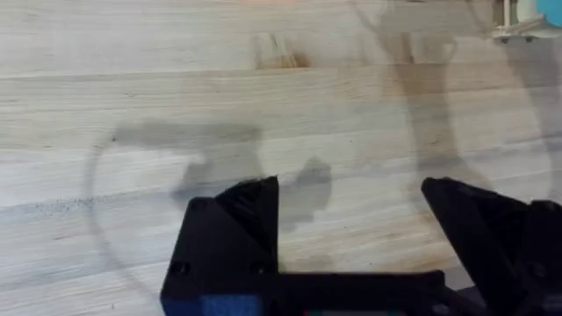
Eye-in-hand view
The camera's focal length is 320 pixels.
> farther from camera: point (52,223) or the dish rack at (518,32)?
The dish rack at (518,32).
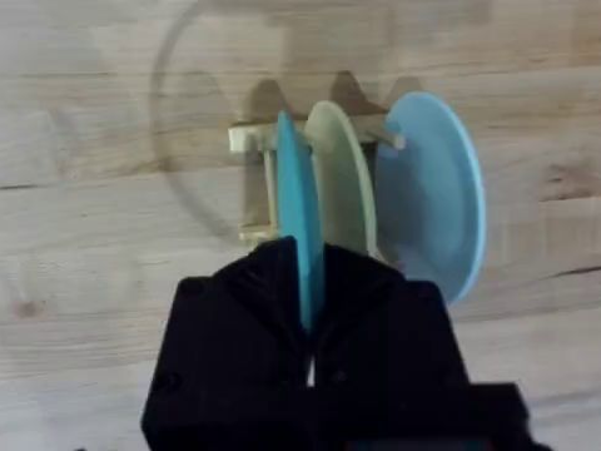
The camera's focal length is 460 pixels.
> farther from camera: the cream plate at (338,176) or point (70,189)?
Point (70,189).
